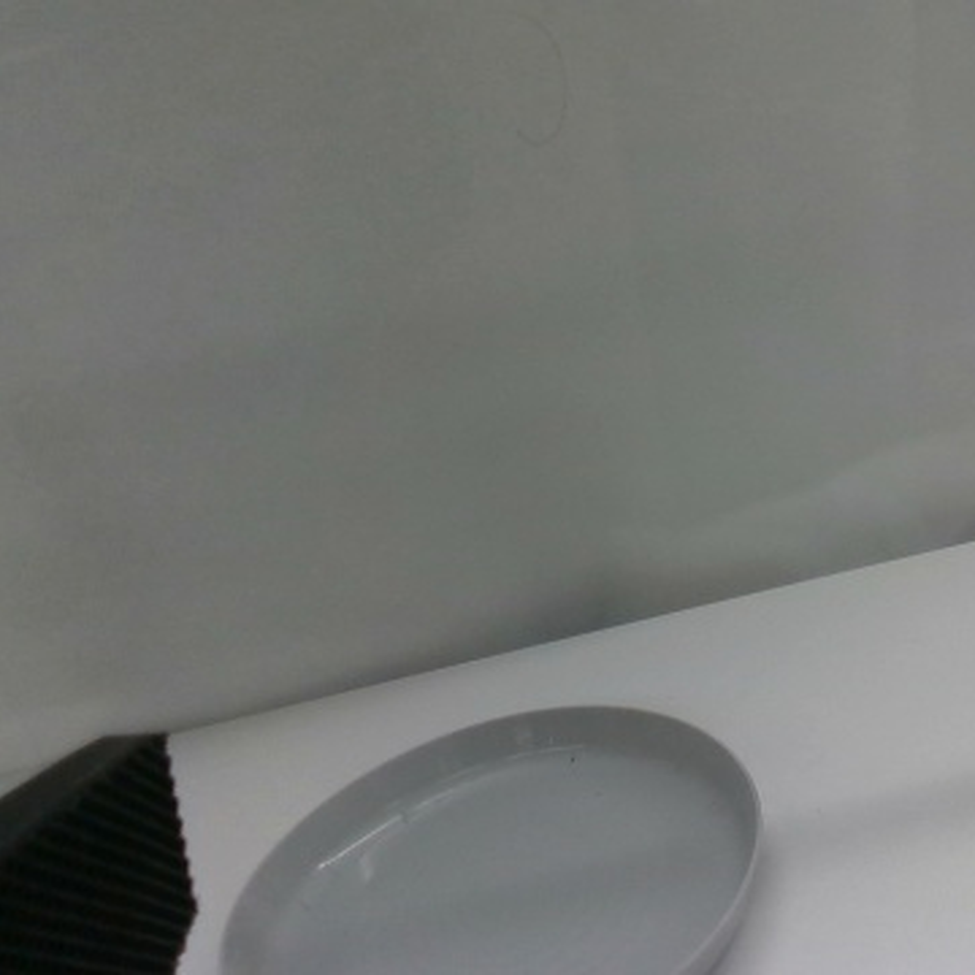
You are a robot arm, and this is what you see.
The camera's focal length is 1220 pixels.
* **the grey bowl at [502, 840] lateral side relative to the gripper:** left
* **Wrist image vertical direction from the gripper's centerline for the grey bowl:** down
* **forward reach from the jaw tips to the grey bowl:** 286 millimetres
